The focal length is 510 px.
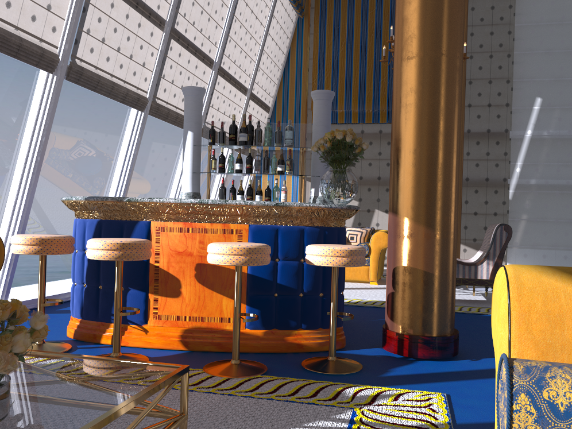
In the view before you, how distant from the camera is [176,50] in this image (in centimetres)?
634

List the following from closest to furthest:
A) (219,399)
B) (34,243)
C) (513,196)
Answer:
(219,399) → (34,243) → (513,196)

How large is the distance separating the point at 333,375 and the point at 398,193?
136 centimetres

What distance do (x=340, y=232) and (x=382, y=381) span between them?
115 cm

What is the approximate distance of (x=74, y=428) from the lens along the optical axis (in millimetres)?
2928

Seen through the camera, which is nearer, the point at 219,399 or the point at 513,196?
the point at 219,399

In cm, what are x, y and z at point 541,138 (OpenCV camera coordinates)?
(457, -136, 901)

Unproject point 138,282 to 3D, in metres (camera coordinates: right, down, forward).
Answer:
(-1.05, 0.49, 3.64)

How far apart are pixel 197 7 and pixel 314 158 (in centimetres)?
301

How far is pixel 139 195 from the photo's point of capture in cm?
2842

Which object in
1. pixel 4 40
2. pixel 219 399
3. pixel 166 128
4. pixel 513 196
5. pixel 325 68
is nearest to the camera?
pixel 219 399

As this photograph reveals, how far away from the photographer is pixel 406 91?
359 cm

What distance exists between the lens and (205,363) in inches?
129

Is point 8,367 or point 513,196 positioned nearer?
point 8,367

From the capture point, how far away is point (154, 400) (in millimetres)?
1686

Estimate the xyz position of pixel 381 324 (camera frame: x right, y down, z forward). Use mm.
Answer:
(896, 1027, 4734)

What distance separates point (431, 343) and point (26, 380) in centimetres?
255

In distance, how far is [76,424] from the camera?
2874mm

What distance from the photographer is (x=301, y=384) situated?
2.88 meters

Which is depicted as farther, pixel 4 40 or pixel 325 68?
pixel 325 68

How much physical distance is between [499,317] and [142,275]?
2810mm

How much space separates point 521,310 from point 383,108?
29.0 feet

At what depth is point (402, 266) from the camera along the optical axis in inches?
140
